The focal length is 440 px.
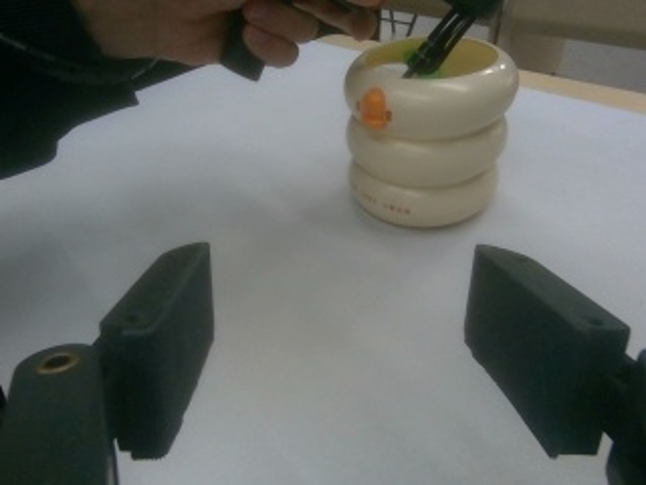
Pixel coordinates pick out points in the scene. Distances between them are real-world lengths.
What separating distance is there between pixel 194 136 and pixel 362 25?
24.5 centimetres

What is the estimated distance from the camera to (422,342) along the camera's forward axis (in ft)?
0.755

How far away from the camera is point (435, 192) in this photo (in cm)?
27.4

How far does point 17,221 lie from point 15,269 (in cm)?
6.6

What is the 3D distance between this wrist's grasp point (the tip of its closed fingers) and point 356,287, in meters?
0.151

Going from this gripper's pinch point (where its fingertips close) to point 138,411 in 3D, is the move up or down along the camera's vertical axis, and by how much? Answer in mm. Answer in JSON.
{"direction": "down", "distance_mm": 18}

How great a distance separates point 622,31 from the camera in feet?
4.519

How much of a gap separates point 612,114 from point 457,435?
13.69 inches

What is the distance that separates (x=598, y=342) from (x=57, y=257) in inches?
12.92

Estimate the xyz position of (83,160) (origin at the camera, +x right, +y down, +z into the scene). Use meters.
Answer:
(-0.230, -0.078, 0.407)

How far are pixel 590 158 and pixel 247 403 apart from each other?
315 millimetres

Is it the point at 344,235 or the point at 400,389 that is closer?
the point at 400,389

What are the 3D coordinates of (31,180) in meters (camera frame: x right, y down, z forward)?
(-0.268, -0.057, 0.385)

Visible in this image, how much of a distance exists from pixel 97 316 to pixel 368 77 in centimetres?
21.4

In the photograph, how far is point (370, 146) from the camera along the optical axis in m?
0.271

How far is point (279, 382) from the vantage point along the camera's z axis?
21.7cm

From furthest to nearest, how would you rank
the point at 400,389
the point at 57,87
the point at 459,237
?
the point at 459,237 → the point at 57,87 → the point at 400,389

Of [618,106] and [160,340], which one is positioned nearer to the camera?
[160,340]

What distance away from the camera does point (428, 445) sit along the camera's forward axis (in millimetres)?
190

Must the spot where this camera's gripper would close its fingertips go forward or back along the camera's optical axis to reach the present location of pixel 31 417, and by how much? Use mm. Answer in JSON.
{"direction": "back", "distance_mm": 60}

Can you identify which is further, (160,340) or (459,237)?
(459,237)

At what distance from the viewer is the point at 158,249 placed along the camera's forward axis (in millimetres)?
301

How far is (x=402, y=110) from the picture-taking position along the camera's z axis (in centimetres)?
24.1

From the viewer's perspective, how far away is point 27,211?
0.348 meters

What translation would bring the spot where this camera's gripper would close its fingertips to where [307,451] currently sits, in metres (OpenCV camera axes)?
(-0.010, 0.083, 0.078)

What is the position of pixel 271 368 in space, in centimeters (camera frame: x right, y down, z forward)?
(-2.7, 6.5, 22.3)

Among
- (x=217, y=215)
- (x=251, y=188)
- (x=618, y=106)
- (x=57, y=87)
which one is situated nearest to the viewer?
(x=57, y=87)
